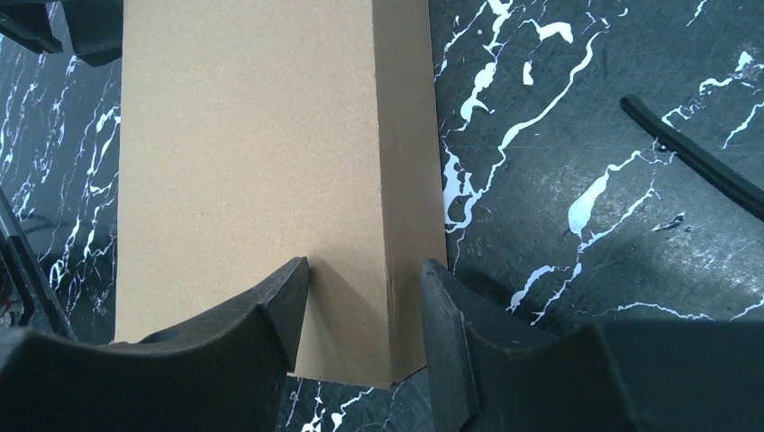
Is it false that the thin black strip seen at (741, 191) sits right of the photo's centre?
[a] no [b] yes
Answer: a
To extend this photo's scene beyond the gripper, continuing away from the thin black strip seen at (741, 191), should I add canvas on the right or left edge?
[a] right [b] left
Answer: b
